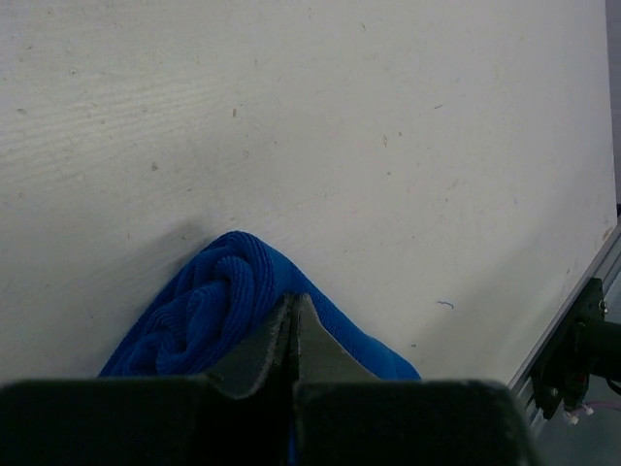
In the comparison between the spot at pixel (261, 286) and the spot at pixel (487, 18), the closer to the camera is the spot at pixel (261, 286).
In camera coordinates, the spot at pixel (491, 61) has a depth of 306 millimetres.
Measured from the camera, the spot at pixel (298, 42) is 188 millimetres away.
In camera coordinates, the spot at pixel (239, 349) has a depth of 91 millimetres.
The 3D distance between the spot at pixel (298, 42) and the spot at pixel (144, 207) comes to 111 millimetres.
